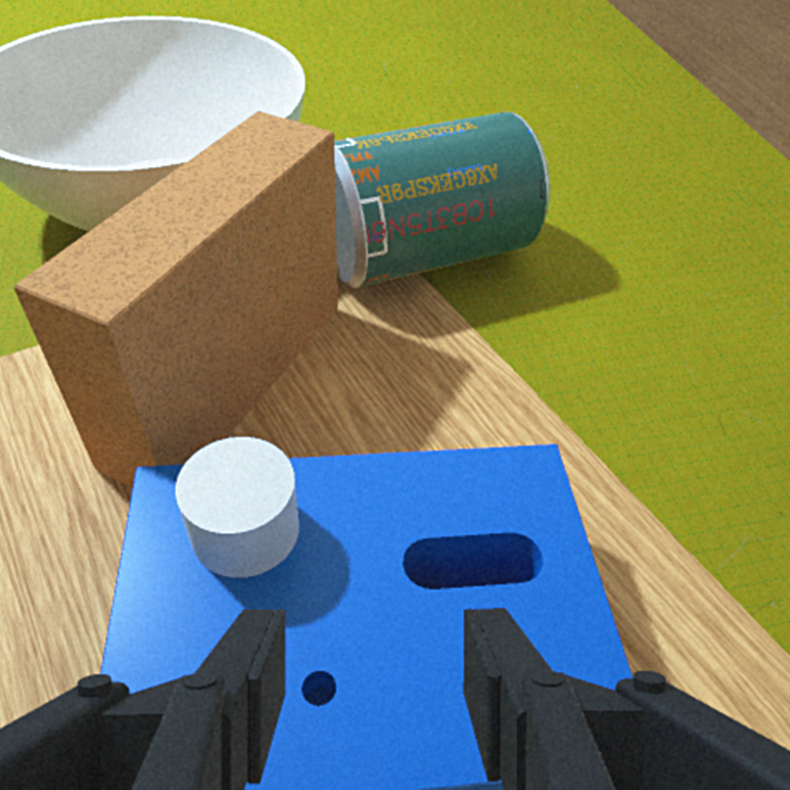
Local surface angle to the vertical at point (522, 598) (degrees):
90
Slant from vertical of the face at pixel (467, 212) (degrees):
19
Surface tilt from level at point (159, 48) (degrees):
72
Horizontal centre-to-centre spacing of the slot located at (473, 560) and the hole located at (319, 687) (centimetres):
6.1
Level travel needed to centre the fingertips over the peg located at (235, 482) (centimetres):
7.7
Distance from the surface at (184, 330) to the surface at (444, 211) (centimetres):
15.2
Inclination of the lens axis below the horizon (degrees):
48
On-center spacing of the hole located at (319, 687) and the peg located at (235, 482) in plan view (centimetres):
5.7
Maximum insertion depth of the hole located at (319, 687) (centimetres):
1.2
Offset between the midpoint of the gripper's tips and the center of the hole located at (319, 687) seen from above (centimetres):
2.0
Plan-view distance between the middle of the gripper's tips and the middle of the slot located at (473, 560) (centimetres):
6.3
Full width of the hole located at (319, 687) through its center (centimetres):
1.0
